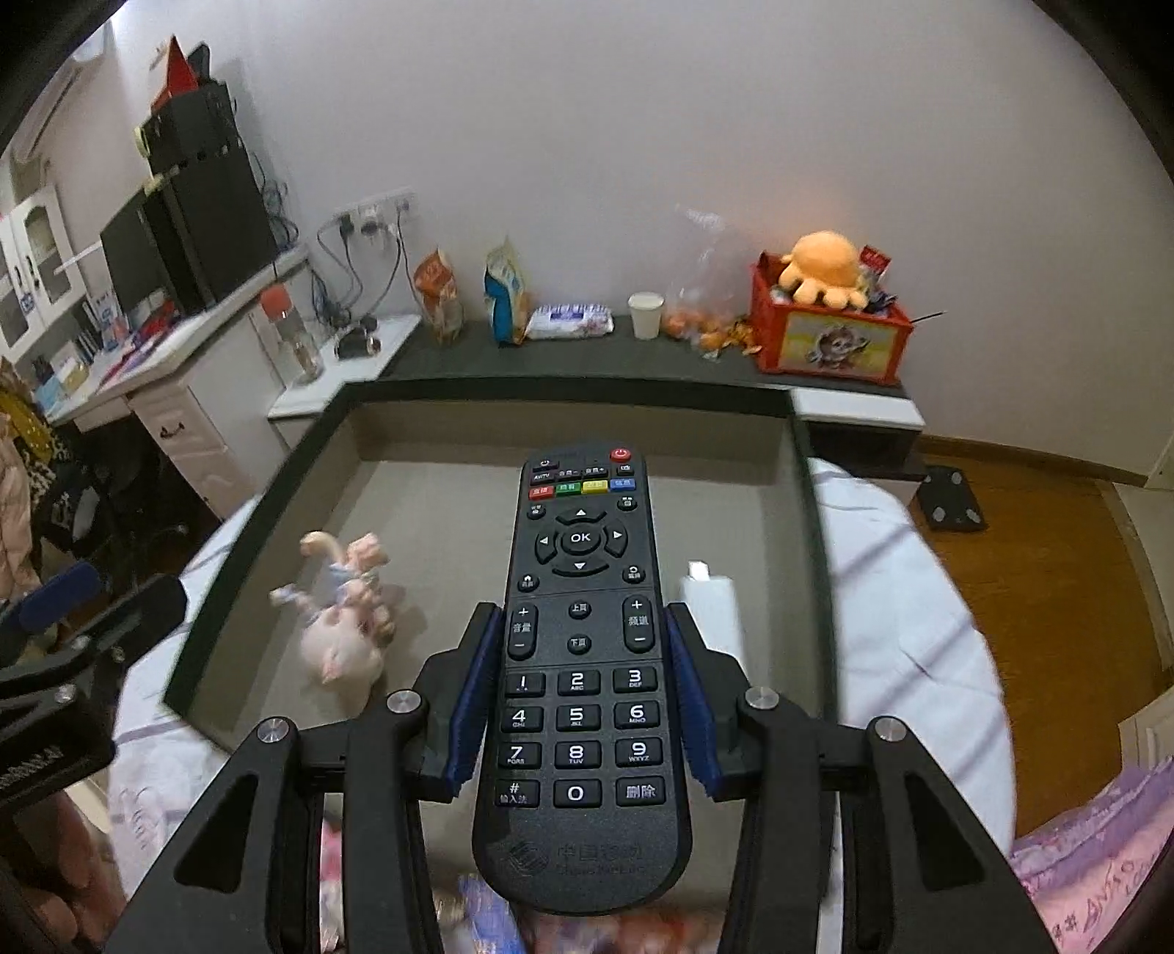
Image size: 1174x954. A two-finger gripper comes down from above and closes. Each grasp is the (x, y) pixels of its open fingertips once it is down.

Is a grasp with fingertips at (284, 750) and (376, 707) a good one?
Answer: No

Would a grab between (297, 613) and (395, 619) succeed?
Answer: Yes

